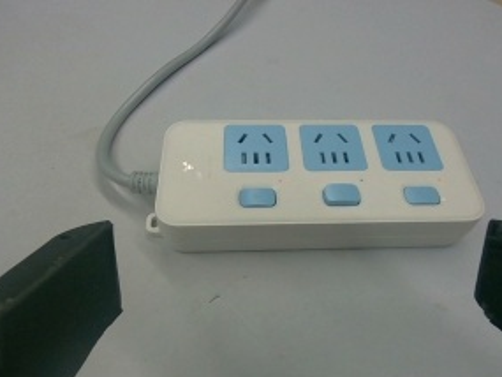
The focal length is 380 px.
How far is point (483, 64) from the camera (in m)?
0.305
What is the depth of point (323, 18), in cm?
33.4
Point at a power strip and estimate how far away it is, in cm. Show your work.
Location: (273, 184)
Opposite edges: (158, 187), (474, 183)
Size in pixels = √((474 - 158)² + (187 - 183)²) = 316 px
Physical size ≈ 16.4 cm
Depth = focal length × physical size / size in pixels = 380 × 16.4 / 316 = 19.7 cm
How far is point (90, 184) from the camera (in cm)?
22.6
